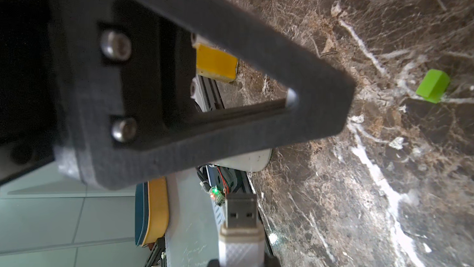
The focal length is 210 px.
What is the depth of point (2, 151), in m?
0.057
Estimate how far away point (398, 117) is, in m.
0.171
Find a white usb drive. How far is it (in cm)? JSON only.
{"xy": [240, 252], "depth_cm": 8.5}
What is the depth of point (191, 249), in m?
0.509
